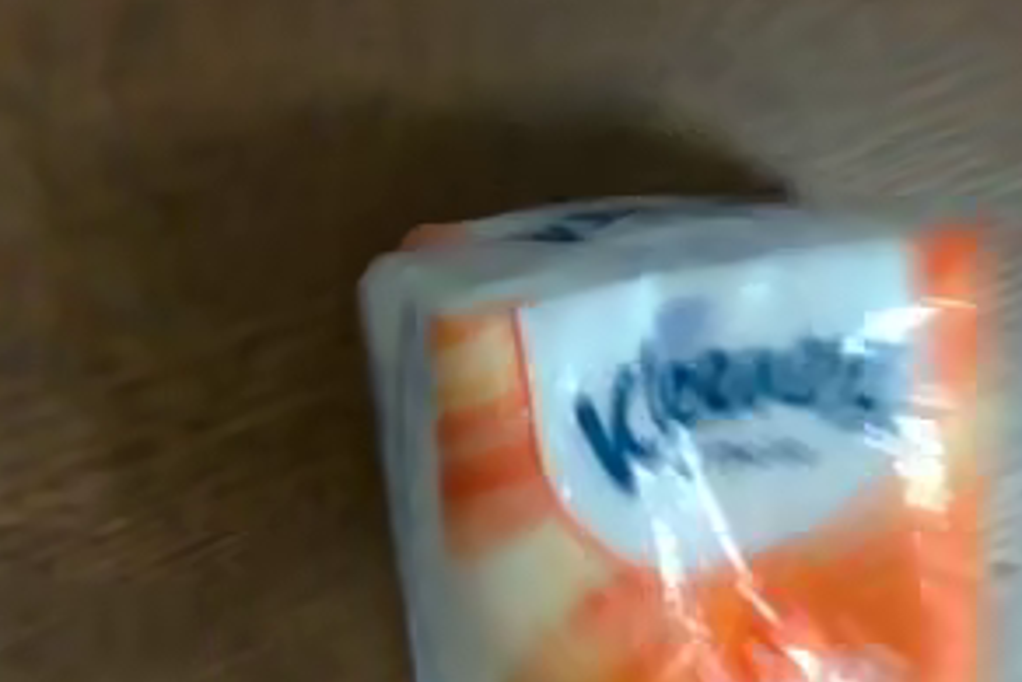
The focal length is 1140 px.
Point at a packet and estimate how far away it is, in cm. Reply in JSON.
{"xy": [677, 368], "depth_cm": 8.7}
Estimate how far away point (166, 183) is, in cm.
9.4
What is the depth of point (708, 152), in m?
0.115
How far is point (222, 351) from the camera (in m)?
0.099
